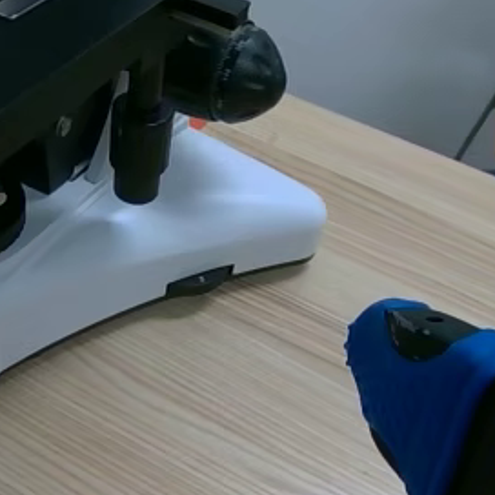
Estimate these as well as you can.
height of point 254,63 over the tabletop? 14.6 cm
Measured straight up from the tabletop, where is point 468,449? 22.2 cm
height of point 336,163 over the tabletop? 0.0 cm
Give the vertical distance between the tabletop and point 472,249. 0.0 cm
